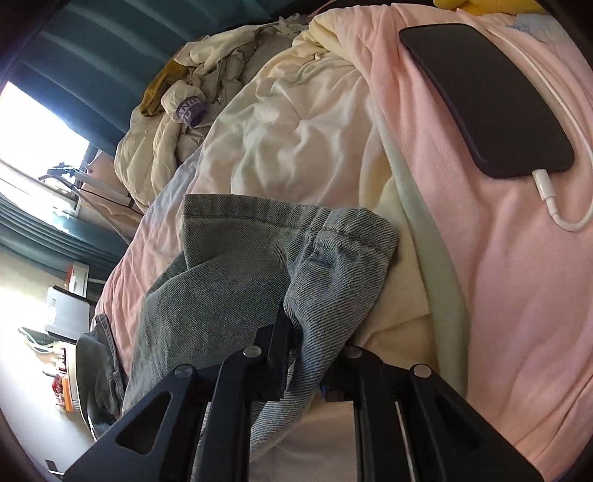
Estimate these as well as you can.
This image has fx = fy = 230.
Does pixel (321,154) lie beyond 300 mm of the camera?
No
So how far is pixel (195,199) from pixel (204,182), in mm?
96 mm
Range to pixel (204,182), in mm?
229 mm
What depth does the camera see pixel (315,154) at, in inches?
6.2 in
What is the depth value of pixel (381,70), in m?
0.114 m
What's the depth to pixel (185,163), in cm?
30.3 cm
